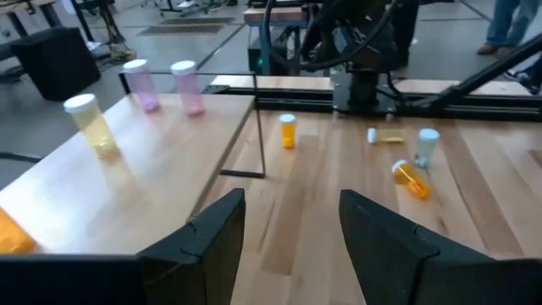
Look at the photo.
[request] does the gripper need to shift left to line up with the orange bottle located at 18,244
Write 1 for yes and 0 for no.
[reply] 1
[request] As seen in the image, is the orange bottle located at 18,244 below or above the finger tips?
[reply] below
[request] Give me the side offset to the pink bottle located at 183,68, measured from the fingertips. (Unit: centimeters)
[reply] left by 11.1 cm
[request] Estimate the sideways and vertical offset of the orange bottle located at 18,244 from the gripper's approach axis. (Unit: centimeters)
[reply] left by 19.2 cm; down by 7.1 cm
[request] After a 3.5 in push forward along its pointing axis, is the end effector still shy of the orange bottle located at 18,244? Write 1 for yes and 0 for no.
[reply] 0
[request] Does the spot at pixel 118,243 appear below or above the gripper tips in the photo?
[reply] below
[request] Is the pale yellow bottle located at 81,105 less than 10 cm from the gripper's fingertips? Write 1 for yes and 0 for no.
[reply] 0
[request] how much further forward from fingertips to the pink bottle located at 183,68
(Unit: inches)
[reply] 8.8 in
